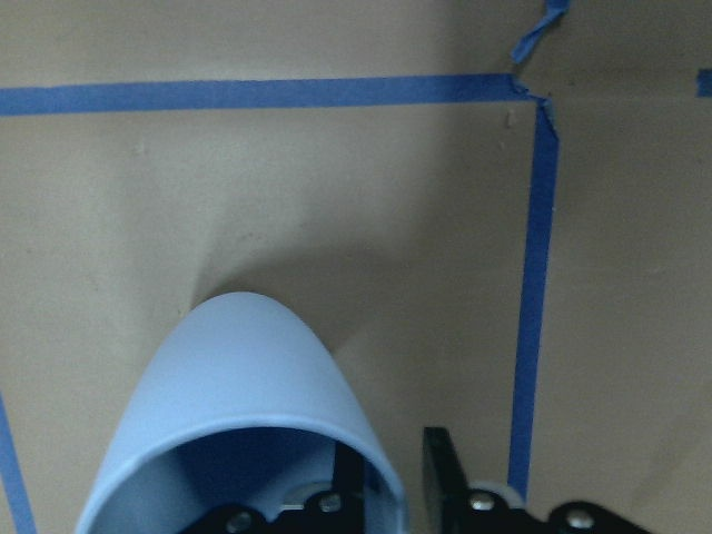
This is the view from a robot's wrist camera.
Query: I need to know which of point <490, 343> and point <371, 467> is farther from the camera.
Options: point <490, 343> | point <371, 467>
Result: point <490, 343>
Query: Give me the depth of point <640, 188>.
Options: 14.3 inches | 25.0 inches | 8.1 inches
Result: 8.1 inches
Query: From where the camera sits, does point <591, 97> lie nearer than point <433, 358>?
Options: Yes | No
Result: Yes
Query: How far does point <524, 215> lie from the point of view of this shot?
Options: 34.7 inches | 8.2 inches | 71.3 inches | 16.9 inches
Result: 8.2 inches
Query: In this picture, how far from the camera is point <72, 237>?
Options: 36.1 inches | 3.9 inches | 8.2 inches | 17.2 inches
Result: 8.2 inches
